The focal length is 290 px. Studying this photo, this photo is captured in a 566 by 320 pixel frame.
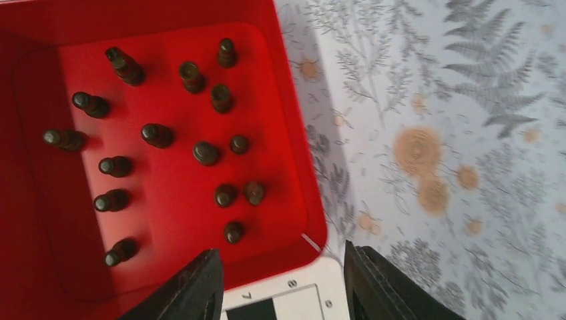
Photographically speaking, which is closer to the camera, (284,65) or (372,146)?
(284,65)

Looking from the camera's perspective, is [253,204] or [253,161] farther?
[253,161]

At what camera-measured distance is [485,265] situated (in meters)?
0.260

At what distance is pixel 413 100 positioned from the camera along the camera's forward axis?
0.254m

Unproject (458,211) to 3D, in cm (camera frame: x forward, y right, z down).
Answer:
(25.8, 15.8, 4.4)

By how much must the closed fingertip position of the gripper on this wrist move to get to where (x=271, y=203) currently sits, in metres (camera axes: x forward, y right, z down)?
(0.132, -0.012, -0.001)

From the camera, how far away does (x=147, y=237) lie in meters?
0.212

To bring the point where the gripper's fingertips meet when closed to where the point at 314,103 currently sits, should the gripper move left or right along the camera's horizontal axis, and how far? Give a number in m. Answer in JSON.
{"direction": "right", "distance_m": 0.023}

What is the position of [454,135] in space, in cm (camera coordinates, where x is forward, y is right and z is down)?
(25.9, 15.5, -2.5)

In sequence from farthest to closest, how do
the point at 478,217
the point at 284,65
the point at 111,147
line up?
the point at 478,217, the point at 111,147, the point at 284,65

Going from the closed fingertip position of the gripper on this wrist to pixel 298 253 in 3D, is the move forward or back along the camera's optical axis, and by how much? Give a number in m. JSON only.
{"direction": "forward", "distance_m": 0.106}

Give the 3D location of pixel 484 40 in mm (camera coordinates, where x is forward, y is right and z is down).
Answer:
(268, 190, -116)

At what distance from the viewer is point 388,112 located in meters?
0.249

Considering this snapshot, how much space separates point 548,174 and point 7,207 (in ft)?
1.428

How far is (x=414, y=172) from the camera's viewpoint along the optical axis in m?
0.251

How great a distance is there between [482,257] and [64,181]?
0.352 m

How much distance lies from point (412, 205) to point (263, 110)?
153 millimetres

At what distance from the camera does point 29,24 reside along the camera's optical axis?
17.4 centimetres

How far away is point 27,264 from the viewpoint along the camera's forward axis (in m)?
0.174

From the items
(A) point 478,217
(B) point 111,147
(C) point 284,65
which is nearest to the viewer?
(C) point 284,65

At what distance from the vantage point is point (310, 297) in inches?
9.13

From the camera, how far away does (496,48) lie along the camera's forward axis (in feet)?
0.887

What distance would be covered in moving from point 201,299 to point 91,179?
179 millimetres

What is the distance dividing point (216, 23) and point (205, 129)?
84mm

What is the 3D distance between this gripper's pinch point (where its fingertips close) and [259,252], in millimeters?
136

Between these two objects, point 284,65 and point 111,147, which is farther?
point 111,147

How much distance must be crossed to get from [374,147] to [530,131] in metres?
0.164
